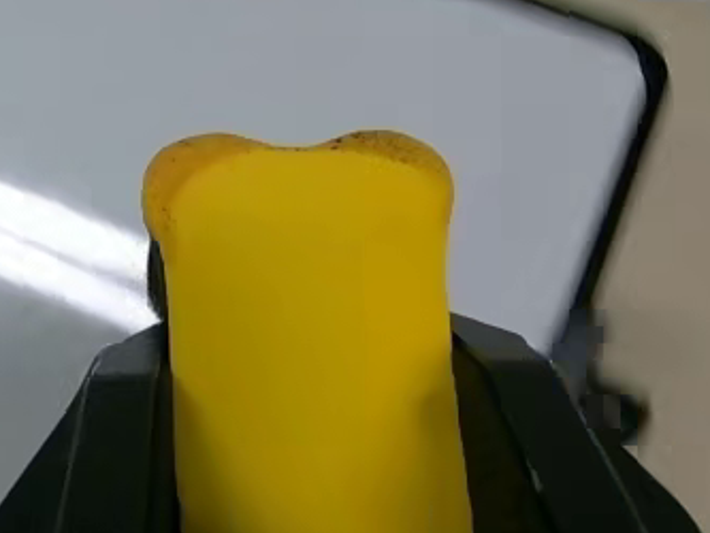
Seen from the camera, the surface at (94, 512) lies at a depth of 6.4cm.
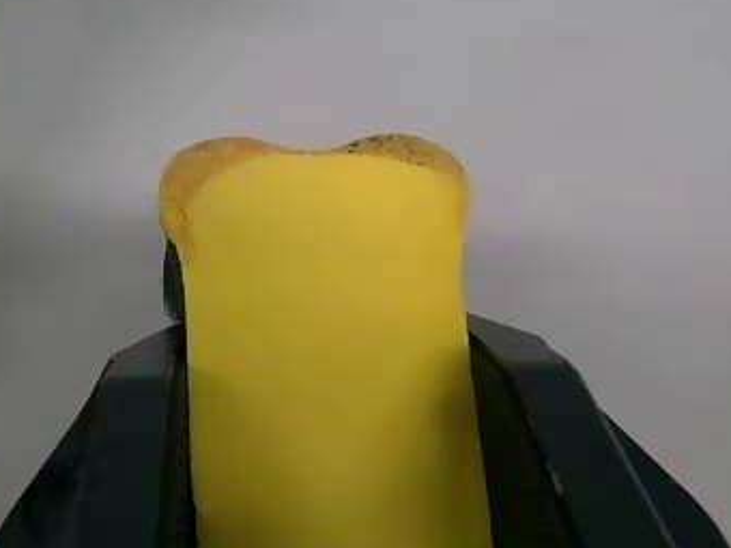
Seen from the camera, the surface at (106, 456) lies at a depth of 6.7cm.
